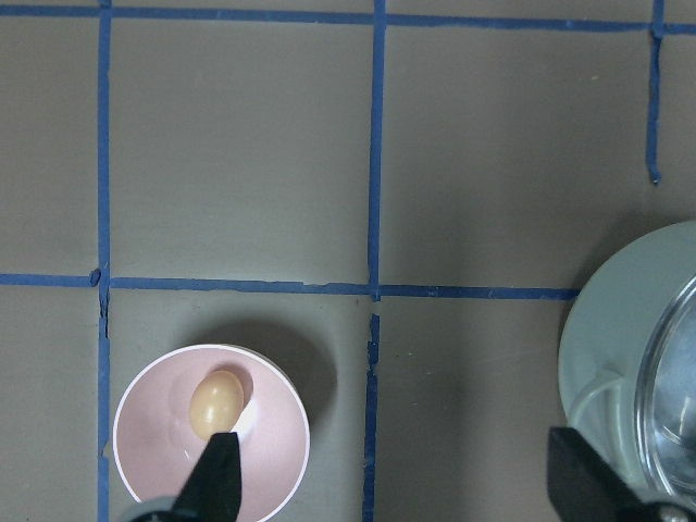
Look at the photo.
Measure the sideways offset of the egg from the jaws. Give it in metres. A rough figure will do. 0.13 metres to the left
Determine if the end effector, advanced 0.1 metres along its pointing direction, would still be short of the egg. Yes
